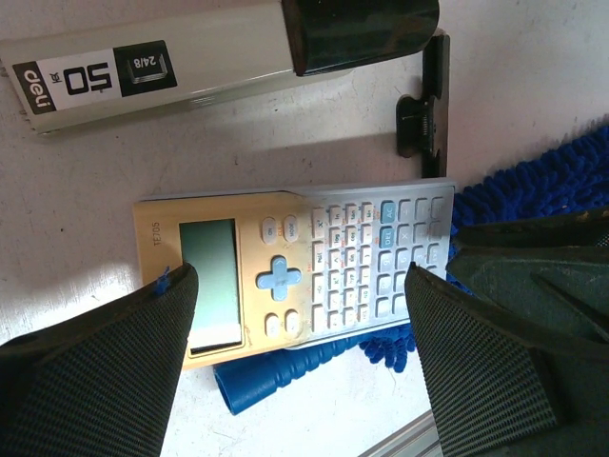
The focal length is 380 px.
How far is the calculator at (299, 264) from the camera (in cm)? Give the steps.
True span ≈ 7.8 cm
Edges: (293, 189), (307, 345)
Span in pixels = √((307 - 293)² + (345 - 189)²) = 157 px
Depth = focal length · true span / span in pixels = 380 · 7.8 / 157 = 18.9 cm
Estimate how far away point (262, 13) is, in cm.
11.6
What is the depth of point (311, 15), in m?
0.120
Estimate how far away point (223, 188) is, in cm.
17.4
